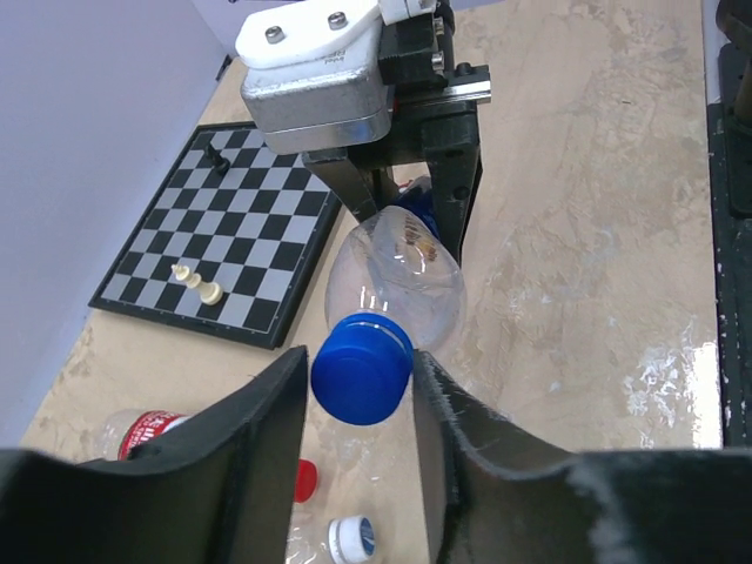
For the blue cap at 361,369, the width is 2.8 cm.
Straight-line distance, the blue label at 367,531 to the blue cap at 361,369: 24.8 cm.
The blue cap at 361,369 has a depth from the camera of 13.4 cm.
